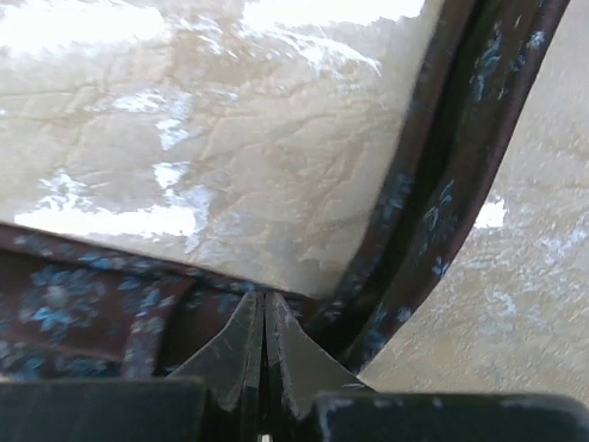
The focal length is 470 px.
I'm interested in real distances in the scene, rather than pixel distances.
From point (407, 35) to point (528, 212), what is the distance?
7.5 cm

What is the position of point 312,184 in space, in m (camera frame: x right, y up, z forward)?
(0.006, 0.013, 0.172)

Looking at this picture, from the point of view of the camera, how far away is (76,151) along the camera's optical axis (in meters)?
0.17

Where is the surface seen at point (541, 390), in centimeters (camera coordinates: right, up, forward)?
(9.9, -6.8, 18.8)

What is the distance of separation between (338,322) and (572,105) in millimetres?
109

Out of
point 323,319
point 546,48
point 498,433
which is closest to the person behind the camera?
point 498,433

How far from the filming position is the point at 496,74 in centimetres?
14.9

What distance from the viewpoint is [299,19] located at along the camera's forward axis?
0.16 metres

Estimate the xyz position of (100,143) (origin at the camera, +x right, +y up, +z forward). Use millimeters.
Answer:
(-72, 29, 171)

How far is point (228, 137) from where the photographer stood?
0.17 metres

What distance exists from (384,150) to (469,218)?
0.04 meters

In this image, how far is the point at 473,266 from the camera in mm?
177

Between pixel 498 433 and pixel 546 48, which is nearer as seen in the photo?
pixel 498 433

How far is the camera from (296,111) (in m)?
0.17

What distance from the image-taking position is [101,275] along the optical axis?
0.18 metres

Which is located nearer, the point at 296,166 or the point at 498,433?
the point at 498,433

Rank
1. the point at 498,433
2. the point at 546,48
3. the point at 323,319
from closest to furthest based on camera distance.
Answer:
the point at 498,433 → the point at 546,48 → the point at 323,319

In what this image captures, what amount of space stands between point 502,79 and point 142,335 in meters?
0.15

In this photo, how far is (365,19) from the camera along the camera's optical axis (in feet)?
0.52

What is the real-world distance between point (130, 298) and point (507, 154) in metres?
0.15

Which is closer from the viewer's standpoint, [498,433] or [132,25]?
[498,433]

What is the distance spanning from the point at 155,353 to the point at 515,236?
0.453 feet

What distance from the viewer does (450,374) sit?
0.19 meters
